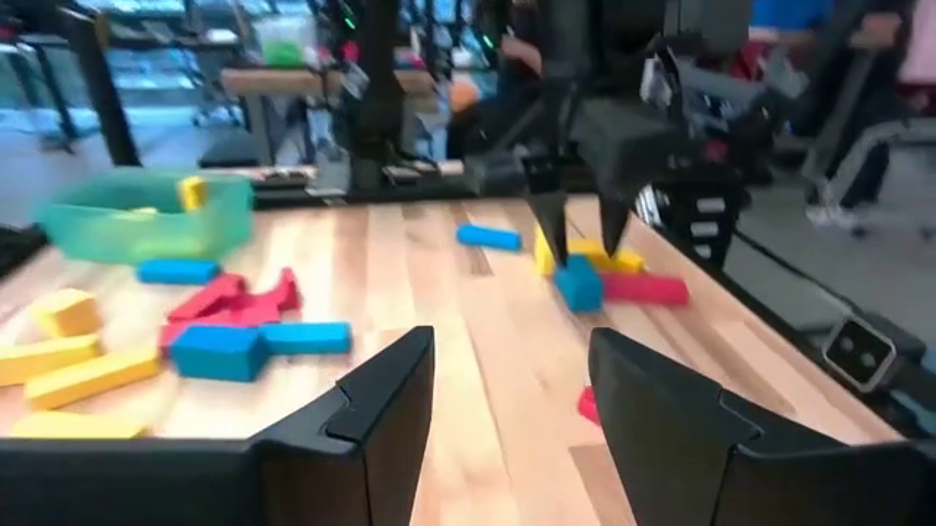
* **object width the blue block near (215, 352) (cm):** 3.9
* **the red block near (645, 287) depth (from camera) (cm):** 46.3
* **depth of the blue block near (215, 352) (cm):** 34.1
